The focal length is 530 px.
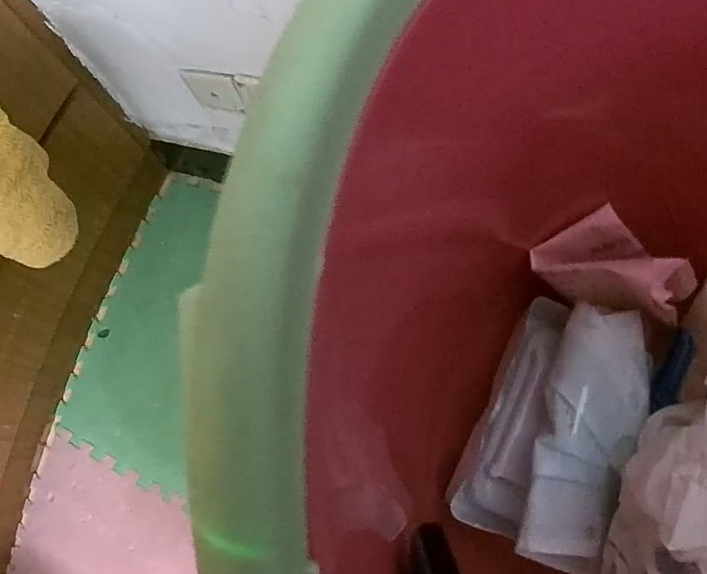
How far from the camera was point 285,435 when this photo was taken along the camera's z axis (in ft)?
0.195

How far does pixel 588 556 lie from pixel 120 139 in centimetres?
85.3

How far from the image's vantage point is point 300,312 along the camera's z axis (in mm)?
63

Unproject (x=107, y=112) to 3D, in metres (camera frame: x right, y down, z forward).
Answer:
(-0.374, -0.288, 0.743)

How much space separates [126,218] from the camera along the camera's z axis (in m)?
0.895

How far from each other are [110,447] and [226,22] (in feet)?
2.345

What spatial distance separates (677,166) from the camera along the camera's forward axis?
179 millimetres

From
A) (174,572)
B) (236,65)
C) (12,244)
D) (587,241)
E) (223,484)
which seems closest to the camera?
(223,484)

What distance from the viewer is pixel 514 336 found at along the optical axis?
24.8 centimetres

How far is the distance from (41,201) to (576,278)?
18.06 inches

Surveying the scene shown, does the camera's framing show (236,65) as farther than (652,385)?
Yes

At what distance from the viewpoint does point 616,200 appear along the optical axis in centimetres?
20.5

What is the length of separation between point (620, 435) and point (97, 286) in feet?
2.896

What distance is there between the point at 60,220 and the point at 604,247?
48.2 cm

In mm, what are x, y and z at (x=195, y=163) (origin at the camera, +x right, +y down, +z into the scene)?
(-283, -233, 935)

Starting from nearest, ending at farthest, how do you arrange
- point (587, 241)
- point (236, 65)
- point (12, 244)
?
1. point (587, 241)
2. point (12, 244)
3. point (236, 65)

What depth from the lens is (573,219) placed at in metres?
0.216

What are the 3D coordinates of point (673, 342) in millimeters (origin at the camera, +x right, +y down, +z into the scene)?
(155, 20, 226)

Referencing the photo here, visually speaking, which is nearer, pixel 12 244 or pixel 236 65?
pixel 12 244

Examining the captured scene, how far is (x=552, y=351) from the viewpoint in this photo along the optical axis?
237mm

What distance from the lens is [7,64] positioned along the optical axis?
0.525 meters

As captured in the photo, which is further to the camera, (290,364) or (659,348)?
(659,348)

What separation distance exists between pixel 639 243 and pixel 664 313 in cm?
3.6
